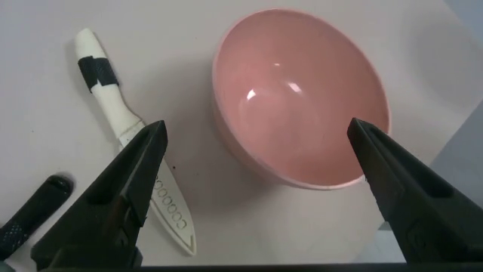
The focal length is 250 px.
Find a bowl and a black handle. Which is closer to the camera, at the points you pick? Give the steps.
Bowl: pixel (297, 83), depth ≈ 24.7 cm
Black handle: pixel (50, 196), depth ≈ 16.2 cm
Compare the depths: 16.2 < 24.7
Answer: black handle
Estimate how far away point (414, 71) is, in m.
0.353
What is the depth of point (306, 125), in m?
0.243
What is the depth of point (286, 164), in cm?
21.7
